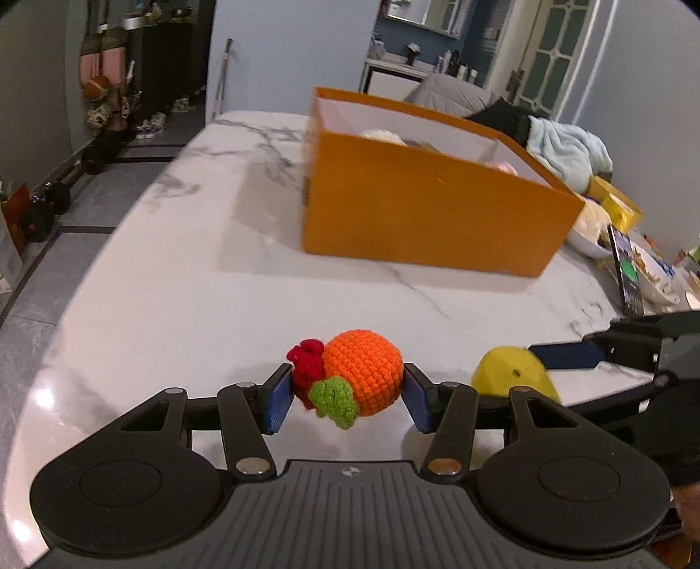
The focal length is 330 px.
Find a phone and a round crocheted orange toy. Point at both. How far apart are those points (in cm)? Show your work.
Phone: at (628, 279), depth ≈ 37.4 cm
Round crocheted orange toy: at (361, 376), depth ≈ 12.8 cm
Offset in the image plane ≈ 43.4 cm
Depth offset = 37.4 - 12.8 = 24.6 cm
Distance = √(offset in the image plane² + depth offset²) = √(43.4² + 24.6²) = 49.9 cm
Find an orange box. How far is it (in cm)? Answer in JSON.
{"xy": [377, 200], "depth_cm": 26.4}
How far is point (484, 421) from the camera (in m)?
0.09
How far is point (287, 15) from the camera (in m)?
1.29
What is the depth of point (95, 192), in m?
1.48
